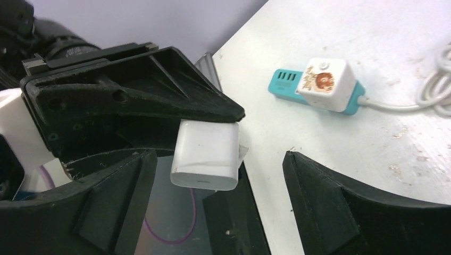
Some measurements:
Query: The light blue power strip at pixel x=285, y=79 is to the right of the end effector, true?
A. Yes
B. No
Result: A
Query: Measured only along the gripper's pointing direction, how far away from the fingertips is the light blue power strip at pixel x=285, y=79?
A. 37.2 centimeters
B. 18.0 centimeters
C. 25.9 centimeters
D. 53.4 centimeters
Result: C
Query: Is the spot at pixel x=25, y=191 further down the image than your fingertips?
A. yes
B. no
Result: A
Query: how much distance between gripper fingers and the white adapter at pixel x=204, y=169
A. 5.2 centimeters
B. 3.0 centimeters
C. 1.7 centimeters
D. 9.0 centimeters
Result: C
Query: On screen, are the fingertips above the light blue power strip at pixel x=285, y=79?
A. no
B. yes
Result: A
